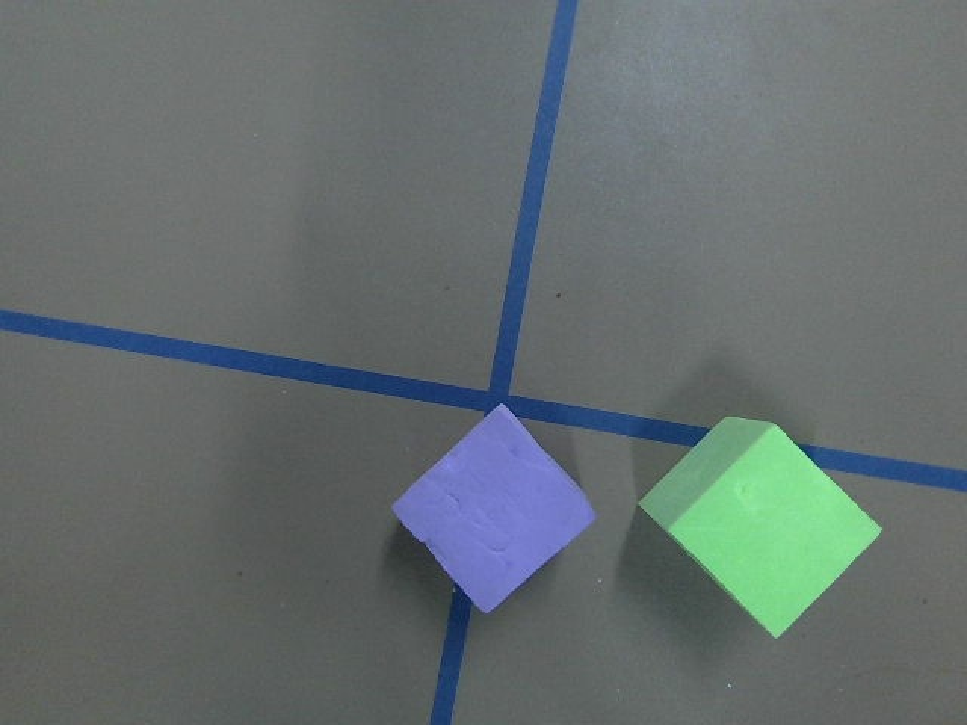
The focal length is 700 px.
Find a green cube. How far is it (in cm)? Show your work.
Location: (747, 505)
Opposite edges: (692, 450), (828, 583)
Size in the image = √((828 - 692)² + (583 - 450)²) = 190 px
Actual size ≈ 7.7 cm
Distance from the camera = focal length × actual size / size in the image = 700 × 7.7 / 190 = 28.4 cm
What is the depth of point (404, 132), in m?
0.344
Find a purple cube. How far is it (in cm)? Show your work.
Location: (494, 509)
Opposite edges: (438, 560), (551, 458)
Size in the image = √((551 - 438)² + (560 - 458)²) = 152 px
Actual size ≈ 6.1 cm
Distance from the camera = focal length × actual size / size in the image = 700 × 6.1 / 152 = 28.1 cm
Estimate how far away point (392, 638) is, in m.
0.338
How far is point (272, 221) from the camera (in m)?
0.345
